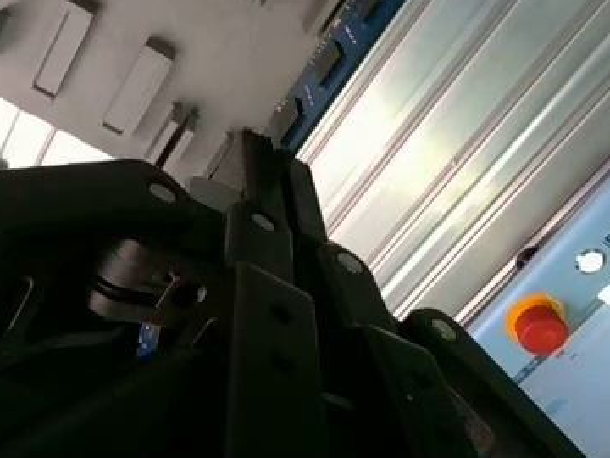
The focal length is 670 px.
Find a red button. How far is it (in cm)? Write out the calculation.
Pixel: (543, 331)
Endpoints: (528, 309), (553, 352)
Apparent size = √((553 - 528)² + (352 - 309)²) = 50 px
Physical size ≈ 3.0 cm
Distance = focal length · physical size / apparent size = 670 · 3.0 / 50 = 40.2 cm
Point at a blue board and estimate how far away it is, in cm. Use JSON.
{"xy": [316, 97], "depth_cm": 16.8}
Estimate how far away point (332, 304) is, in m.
0.118
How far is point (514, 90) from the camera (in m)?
0.379
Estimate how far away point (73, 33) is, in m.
0.354
